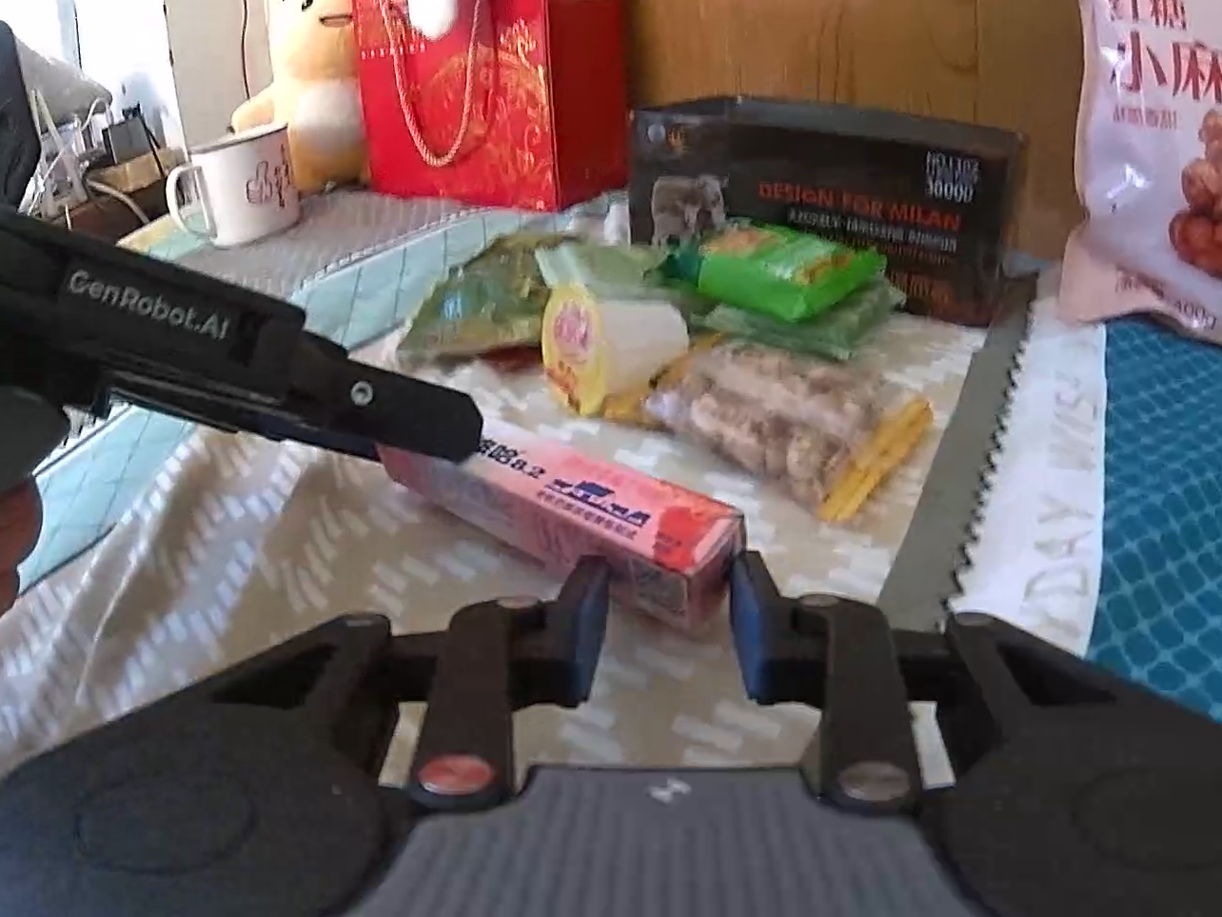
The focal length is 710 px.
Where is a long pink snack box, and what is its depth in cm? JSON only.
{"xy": [588, 511], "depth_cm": 14.1}
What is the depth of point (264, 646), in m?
0.164
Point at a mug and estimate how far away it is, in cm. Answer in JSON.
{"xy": [241, 192], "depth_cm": 46.3}
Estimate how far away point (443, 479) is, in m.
0.176
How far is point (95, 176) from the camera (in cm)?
62.2
